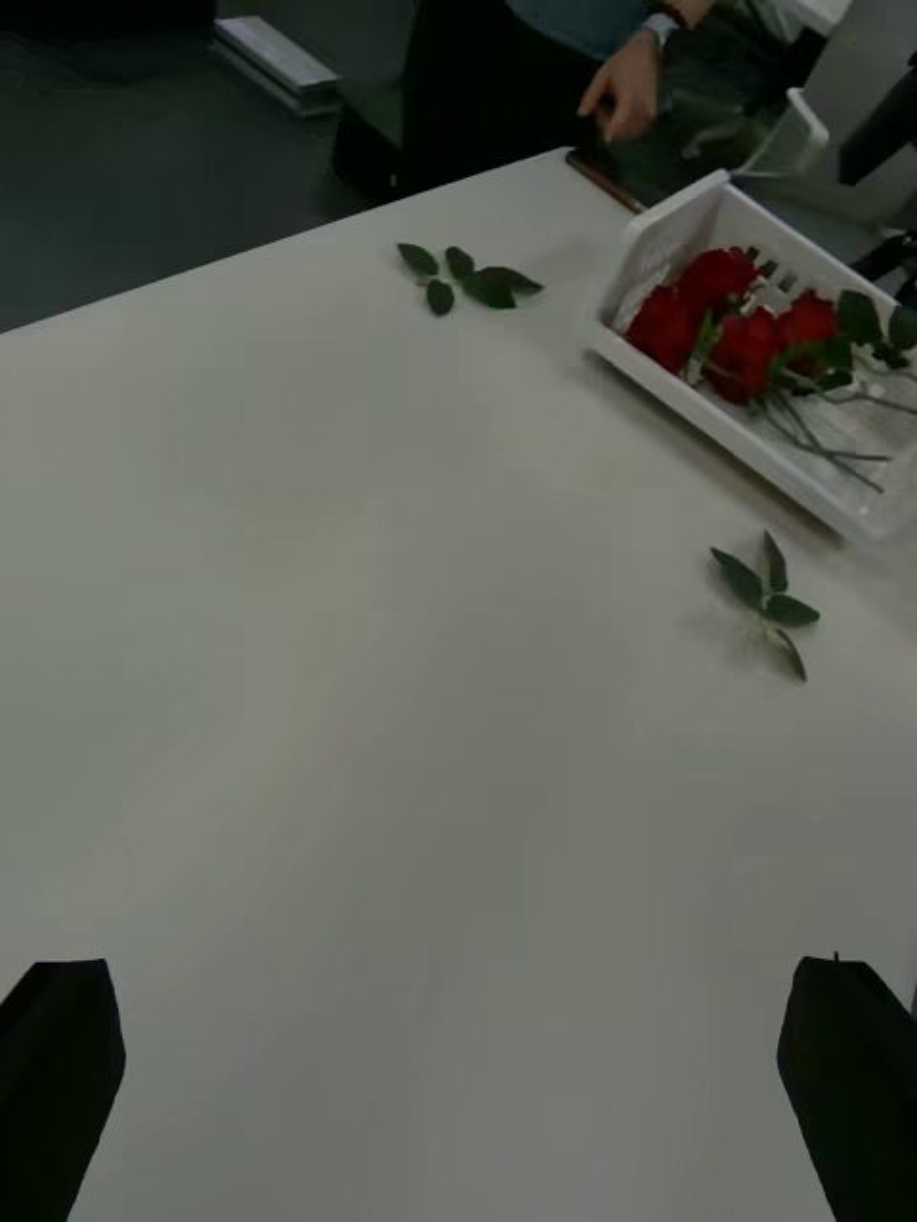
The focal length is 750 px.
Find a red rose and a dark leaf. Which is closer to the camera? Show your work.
Red rose: at (663, 329), depth ≈ 67.8 cm
Dark leaf: at (740, 579), depth ≈ 60.9 cm
Compare the depths: 60.9 < 67.8
Closer to the camera: dark leaf
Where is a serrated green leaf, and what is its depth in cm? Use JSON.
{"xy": [419, 260], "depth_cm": 70.5}
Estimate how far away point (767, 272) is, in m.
0.812
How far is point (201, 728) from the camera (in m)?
0.404
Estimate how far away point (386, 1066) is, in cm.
34.6
